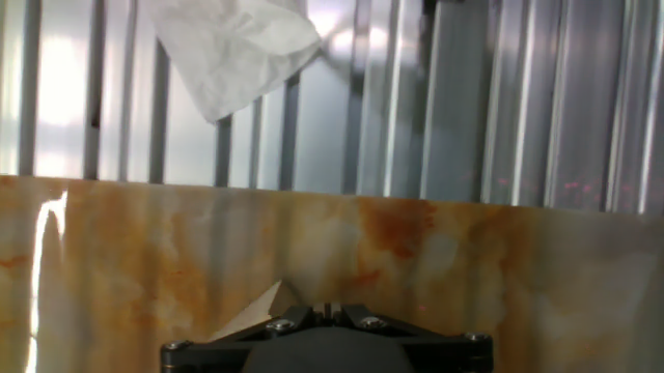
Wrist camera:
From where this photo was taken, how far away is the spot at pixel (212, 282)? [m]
Approximately 0.29 meters.
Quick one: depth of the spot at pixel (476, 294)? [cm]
Approximately 29 centimeters.
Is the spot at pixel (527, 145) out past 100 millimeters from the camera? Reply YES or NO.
YES.
